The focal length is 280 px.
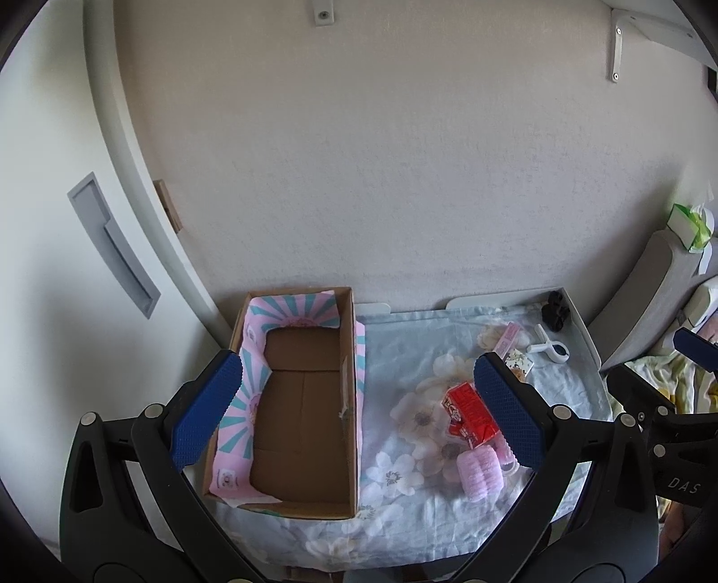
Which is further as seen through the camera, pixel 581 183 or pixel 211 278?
pixel 211 278

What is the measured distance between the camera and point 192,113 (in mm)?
233

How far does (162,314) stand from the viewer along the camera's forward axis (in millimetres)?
328

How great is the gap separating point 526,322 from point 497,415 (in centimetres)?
47.2

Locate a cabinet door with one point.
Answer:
(112, 250)

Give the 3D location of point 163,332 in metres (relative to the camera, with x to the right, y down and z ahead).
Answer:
(-0.283, 0.072, 0.325)

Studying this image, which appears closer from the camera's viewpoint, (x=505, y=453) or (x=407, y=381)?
(x=505, y=453)

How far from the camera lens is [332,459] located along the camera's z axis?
320 millimetres

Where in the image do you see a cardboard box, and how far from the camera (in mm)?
[300,403], 381 mm

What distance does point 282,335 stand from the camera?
465 mm

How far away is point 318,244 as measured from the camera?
38.2 centimetres

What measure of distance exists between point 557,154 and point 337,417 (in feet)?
1.581

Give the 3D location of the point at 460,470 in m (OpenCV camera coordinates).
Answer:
(0.132, 0.240, 0.276)

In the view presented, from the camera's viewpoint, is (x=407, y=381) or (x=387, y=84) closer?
(x=387, y=84)

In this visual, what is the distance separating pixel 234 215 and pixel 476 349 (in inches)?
17.22

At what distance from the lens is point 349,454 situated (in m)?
0.292

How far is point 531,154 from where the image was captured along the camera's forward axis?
27.3cm

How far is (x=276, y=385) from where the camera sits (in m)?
0.402

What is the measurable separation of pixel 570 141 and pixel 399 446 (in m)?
0.486
